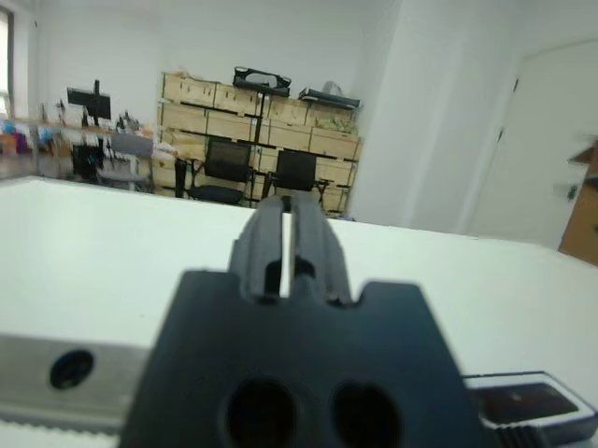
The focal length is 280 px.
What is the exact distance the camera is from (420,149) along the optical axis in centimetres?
260.8

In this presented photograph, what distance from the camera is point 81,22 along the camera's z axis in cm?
299.5

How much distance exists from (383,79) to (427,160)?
84.8 cm

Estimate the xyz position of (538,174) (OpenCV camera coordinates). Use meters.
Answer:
(1.923, -0.394, 2.055)

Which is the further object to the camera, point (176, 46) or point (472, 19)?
point (176, 46)

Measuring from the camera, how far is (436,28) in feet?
7.76

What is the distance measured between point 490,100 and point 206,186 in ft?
8.91

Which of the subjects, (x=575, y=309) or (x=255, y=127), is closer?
(x=575, y=309)

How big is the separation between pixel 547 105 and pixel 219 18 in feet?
10.20

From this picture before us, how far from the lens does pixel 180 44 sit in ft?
9.72

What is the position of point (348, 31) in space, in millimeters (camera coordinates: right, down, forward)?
(684, -2096, 2947)

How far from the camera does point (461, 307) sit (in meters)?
0.36

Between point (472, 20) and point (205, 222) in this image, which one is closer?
point (205, 222)

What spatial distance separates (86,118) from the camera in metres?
2.68

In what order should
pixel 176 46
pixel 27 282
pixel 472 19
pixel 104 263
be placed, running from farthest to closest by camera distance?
pixel 176 46
pixel 472 19
pixel 104 263
pixel 27 282

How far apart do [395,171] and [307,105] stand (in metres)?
1.06

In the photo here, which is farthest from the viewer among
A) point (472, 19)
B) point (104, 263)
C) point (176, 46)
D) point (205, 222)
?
point (176, 46)

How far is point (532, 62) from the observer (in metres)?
2.19

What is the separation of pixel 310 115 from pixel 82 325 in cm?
275.1

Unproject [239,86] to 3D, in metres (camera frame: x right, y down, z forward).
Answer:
(-0.422, -1.293, 2.545)

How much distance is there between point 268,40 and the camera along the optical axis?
9.667 ft

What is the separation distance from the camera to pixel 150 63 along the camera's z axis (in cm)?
309.0

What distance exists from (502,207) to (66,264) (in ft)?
9.53
